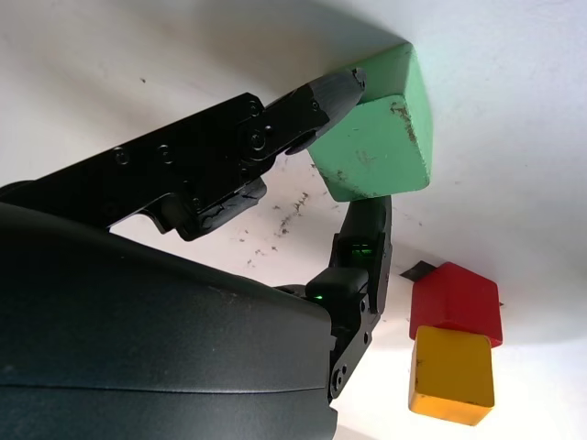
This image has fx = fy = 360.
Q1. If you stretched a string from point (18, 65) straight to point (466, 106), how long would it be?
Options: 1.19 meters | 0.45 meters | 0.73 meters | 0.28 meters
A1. 0.28 meters

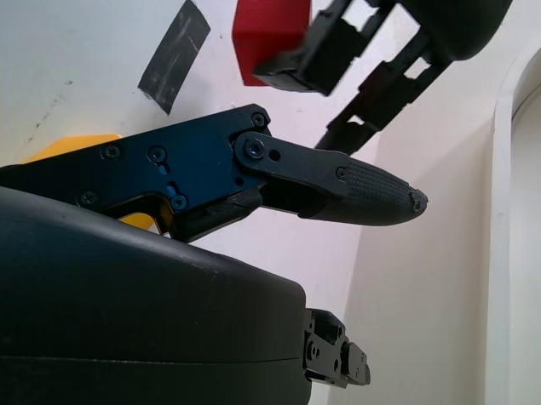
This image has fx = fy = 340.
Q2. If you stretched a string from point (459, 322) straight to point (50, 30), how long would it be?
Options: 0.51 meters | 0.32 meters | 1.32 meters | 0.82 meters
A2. 0.82 meters

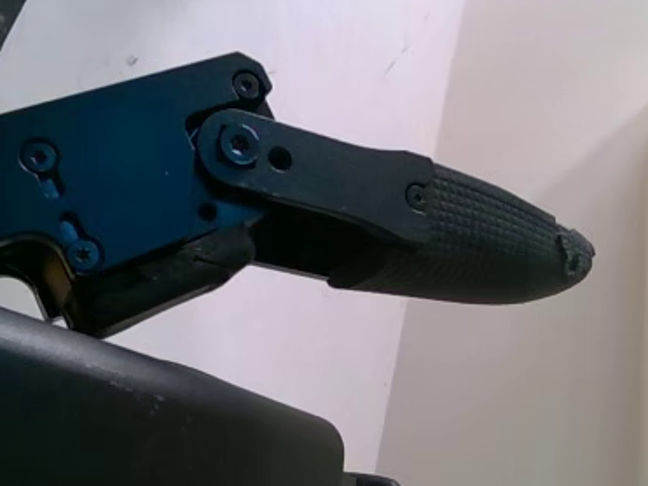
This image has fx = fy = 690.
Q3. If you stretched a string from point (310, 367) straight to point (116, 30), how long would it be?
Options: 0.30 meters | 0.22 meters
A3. 0.30 meters

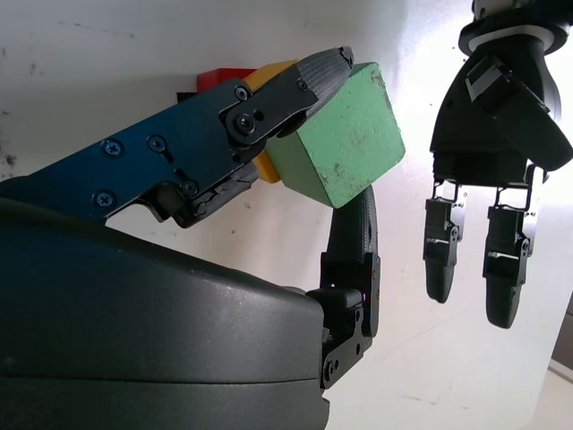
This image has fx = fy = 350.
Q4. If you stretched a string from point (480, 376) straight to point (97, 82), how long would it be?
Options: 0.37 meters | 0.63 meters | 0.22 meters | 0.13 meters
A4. 0.63 meters

